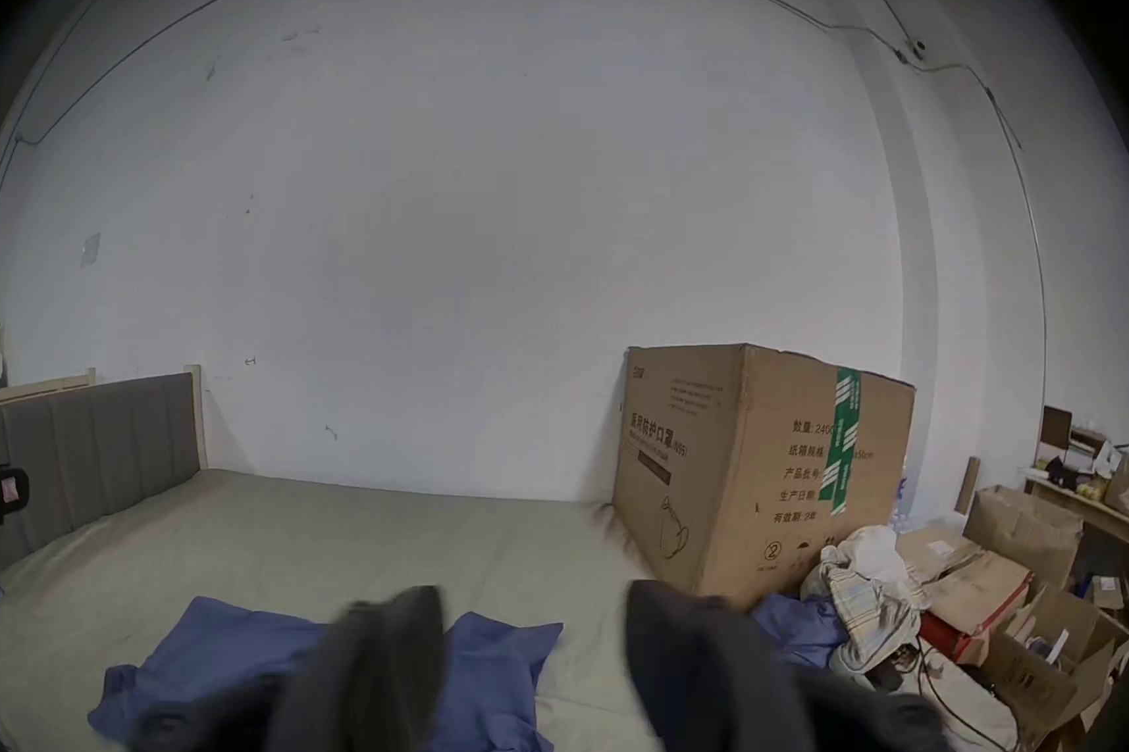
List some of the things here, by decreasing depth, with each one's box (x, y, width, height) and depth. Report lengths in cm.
1. large brown cardboard box: [614, 345, 300, 263]; 54.6 cm
2. blue cloth: [753, 593, 95, 73]; 43.8 cm

